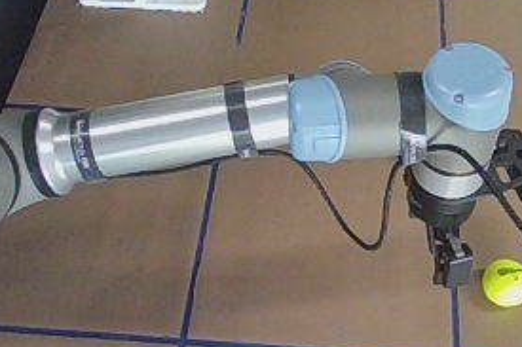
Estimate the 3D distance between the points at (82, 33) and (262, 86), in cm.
77.5
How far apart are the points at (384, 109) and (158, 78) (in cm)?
80.0
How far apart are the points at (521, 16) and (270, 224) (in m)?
0.677
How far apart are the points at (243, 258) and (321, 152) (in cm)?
52.5
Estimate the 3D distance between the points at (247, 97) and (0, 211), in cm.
26.0
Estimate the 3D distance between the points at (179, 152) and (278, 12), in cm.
73.0
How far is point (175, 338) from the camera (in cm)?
102.5
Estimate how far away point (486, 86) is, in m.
0.578
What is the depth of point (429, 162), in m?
0.661
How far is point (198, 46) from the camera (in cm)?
135.2
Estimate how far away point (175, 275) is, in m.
1.080
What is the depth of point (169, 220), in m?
1.133
